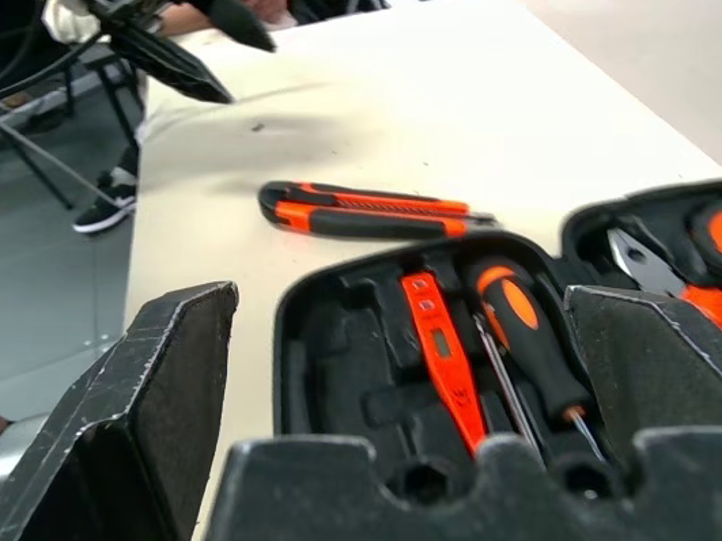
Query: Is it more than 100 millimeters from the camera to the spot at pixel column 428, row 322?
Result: Yes
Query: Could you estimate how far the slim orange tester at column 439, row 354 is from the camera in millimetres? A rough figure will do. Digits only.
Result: 240
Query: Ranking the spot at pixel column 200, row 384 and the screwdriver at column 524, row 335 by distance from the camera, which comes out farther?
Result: screwdriver at column 524, row 335
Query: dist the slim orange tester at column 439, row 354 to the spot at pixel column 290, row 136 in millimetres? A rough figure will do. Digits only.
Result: 250
